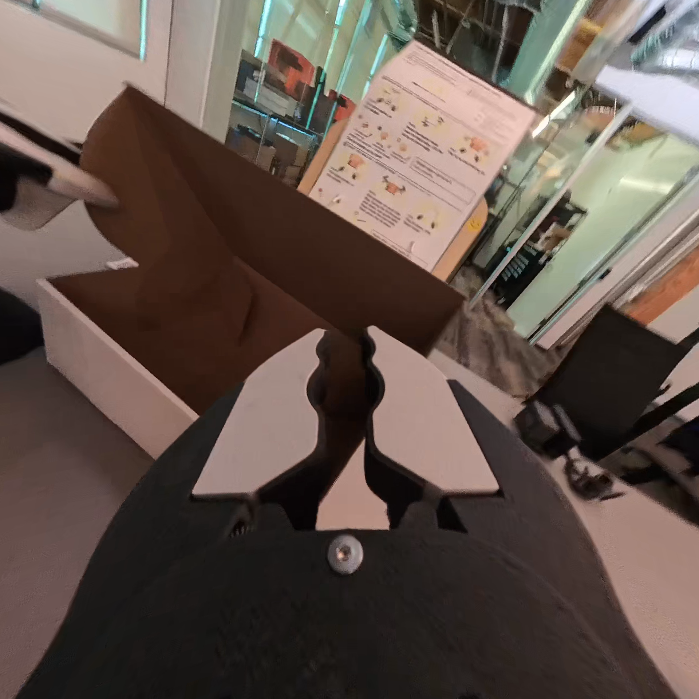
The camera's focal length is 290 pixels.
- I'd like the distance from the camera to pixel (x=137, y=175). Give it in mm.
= 260
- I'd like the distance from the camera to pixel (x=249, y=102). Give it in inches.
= 127.1
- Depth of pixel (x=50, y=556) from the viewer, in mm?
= 211
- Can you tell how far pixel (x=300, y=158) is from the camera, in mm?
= 4135
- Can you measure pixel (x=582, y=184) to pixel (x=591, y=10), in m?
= 2.066
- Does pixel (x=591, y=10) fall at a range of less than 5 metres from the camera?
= Yep
